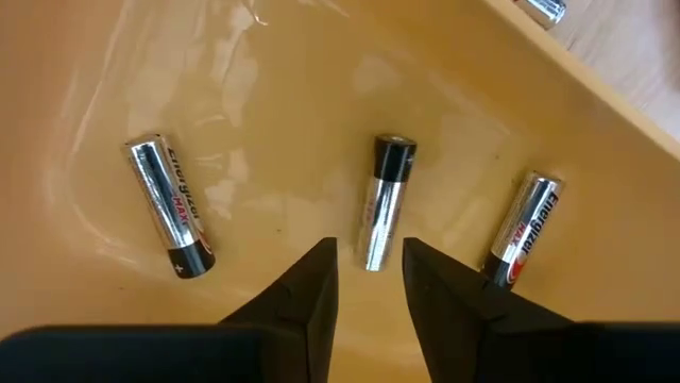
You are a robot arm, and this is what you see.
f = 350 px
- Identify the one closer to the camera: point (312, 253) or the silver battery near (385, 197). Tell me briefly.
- For point (312, 253) versus the silver battery near (385, 197), closer to the camera is point (312, 253).
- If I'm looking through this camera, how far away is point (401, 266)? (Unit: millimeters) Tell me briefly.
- Relative to the camera, point (401, 266) sits at a depth of 147 millimeters.
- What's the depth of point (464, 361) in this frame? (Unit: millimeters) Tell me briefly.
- From where the picture was taken, point (464, 361) is about 67 millimeters away.
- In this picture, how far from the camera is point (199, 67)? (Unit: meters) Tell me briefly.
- Point (199, 67) has a depth from the camera of 0.109 meters.
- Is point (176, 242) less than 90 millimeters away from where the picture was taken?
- no
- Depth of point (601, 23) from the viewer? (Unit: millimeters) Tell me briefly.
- Relative to the camera, point (601, 23) sits at a depth of 124 millimeters.
